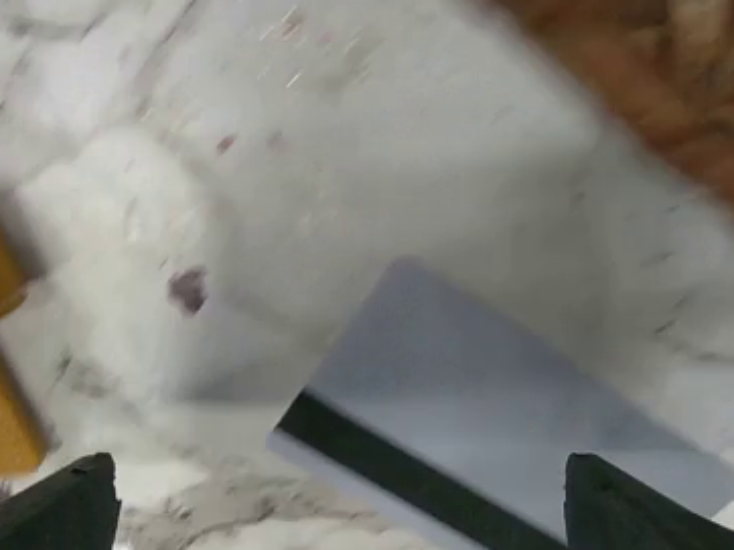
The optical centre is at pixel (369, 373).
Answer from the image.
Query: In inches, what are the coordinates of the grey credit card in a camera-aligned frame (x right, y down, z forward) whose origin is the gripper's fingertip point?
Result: (0.8, -0.5, 0.5)
